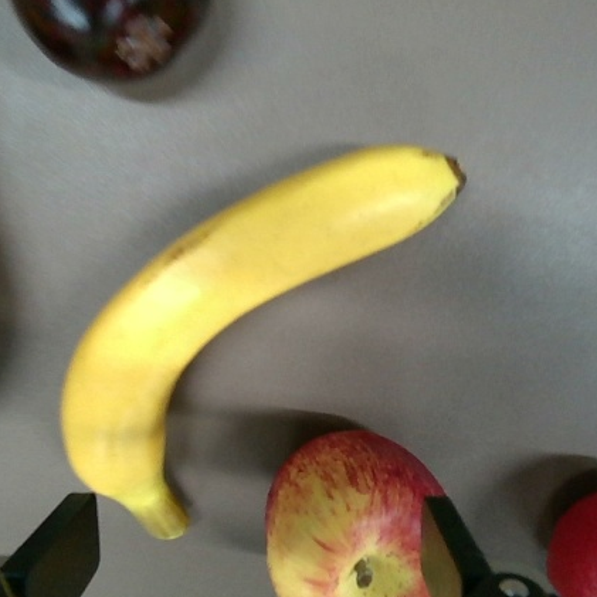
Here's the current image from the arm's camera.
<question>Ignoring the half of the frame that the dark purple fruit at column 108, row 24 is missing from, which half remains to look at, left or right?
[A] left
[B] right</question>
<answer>A</answer>
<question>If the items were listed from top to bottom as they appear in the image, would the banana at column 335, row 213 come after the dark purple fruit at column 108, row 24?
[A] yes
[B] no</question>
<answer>A</answer>
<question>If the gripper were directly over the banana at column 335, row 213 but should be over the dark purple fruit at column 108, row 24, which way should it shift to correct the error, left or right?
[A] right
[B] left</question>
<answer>B</answer>
